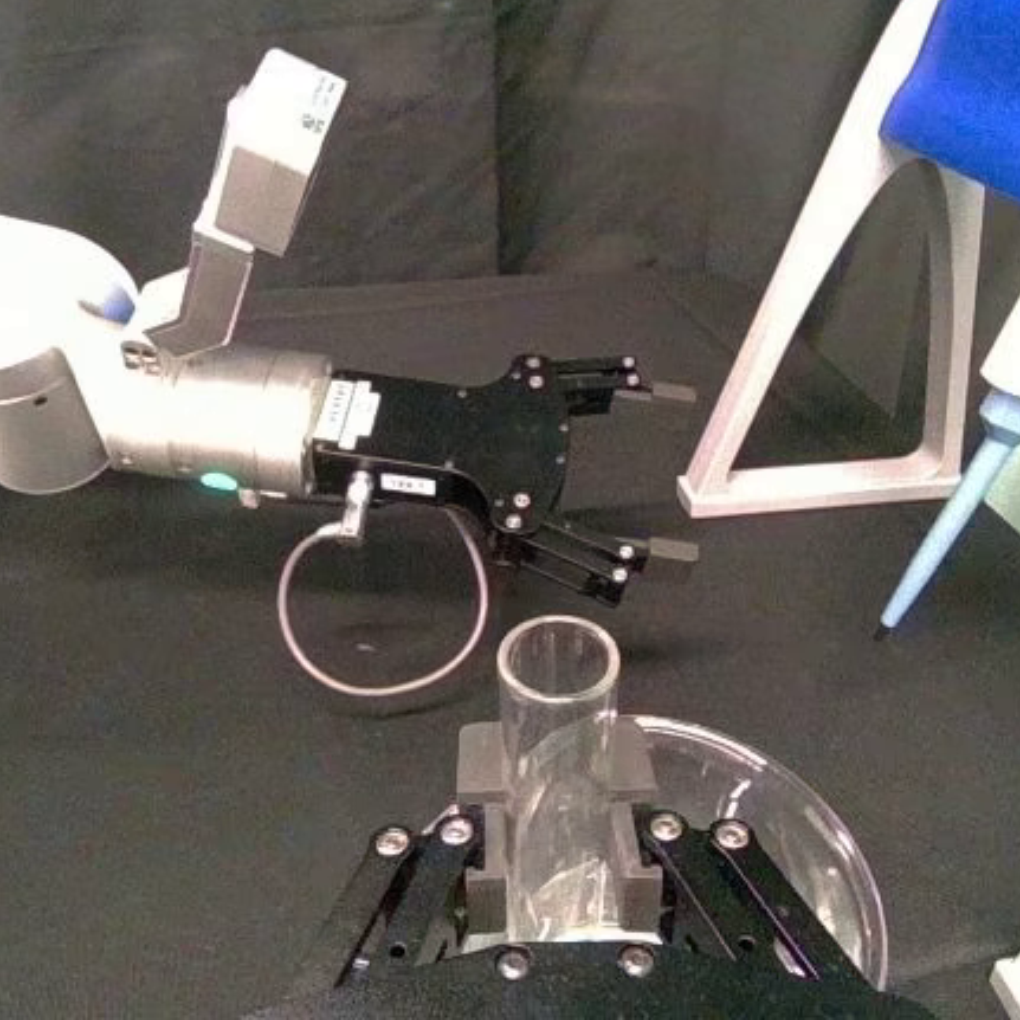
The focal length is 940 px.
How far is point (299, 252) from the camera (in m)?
0.764
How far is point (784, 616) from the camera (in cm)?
45.1
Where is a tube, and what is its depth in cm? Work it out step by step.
Position in the image: (559, 663)
Endpoints: (505, 778), (609, 778)
Size in pixels = 609 − 505 = 104 px
Real size ≈ 1.6 cm
Depth = focal length × real size / size in pixels = 940 × 1.6 / 104 = 14.5 cm
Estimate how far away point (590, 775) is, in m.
0.141
